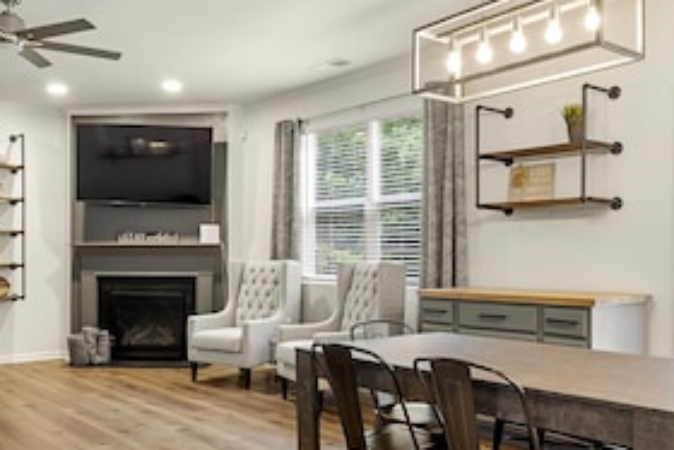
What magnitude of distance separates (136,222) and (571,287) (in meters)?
4.97

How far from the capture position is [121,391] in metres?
6.16

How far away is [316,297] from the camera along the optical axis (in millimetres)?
6998

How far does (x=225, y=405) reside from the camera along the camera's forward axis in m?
5.60

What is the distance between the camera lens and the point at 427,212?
5647mm

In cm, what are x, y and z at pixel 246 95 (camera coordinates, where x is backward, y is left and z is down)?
(-758, 91, -129)

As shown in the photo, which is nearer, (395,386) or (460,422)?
(460,422)

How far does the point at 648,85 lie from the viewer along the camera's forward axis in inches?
175

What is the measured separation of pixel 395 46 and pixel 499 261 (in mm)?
1875

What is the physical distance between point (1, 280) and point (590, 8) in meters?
6.77

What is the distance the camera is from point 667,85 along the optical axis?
436 centimetres

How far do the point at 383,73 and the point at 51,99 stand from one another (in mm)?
3625

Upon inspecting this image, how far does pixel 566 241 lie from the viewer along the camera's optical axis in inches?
191

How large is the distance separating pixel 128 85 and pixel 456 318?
405 centimetres

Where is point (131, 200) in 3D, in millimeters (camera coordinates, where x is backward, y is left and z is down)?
(-7844, 2159, -237)

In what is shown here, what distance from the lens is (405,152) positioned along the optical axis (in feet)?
20.7

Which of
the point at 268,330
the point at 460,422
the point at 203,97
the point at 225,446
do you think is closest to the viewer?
the point at 460,422

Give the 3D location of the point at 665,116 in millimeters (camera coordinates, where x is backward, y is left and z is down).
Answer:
(-4363, -1894, -615)

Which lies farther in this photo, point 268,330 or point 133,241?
point 133,241

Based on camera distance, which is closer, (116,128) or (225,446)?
(225,446)

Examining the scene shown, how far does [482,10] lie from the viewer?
3059mm

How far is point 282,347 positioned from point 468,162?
2.04m

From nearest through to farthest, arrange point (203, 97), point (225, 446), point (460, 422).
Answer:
point (460, 422), point (225, 446), point (203, 97)
